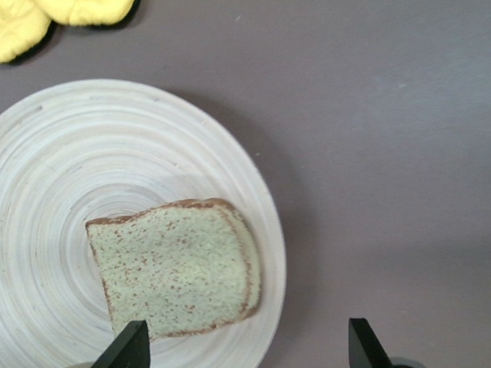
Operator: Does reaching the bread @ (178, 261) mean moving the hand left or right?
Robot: left
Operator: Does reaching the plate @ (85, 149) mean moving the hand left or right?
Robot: left
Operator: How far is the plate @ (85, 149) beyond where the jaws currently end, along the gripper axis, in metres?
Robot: approximately 0.142 metres
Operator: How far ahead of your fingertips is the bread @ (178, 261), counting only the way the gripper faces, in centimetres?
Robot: approximately 11.3 centimetres
